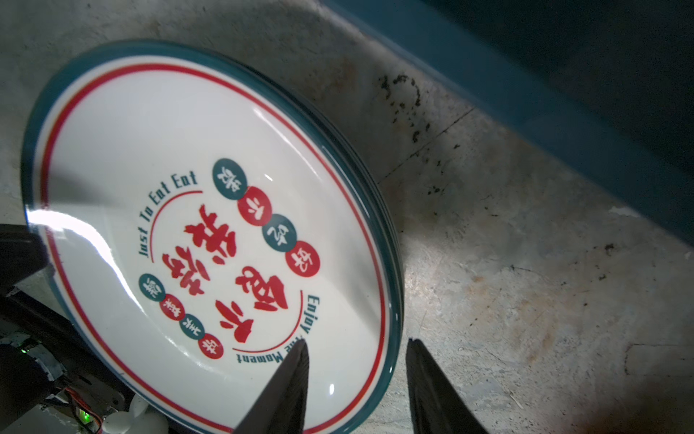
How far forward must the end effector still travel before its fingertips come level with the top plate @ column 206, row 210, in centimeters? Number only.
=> 5.0
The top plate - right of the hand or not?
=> No
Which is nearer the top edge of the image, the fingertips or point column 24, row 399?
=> The fingertips
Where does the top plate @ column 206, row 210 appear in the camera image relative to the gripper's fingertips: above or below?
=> Above
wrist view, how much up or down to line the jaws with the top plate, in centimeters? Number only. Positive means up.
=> +3.3
